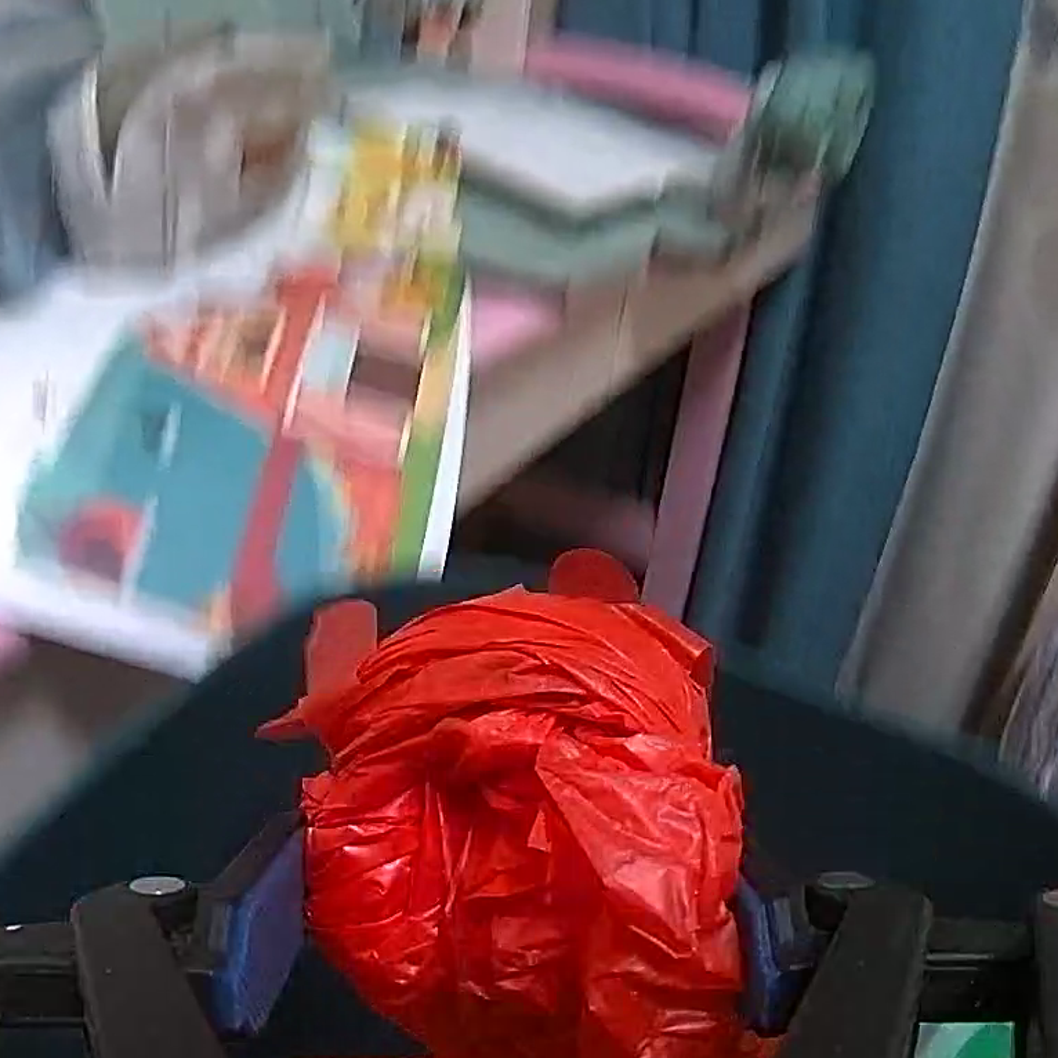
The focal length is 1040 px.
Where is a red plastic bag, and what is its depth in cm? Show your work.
Location: (524, 822)
Edge pixels: (306, 860), (741, 836)
Span in pixels = sqrt((741 - 306)^2 + (860 - 836)^2) = 436 px
Real span: about 5.4 cm
Depth = focal length * real span / span in pixels = 1040 * 5.4 / 436 = 12.9 cm
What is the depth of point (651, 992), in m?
0.107
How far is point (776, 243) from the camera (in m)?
0.865
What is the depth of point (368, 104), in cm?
54.4
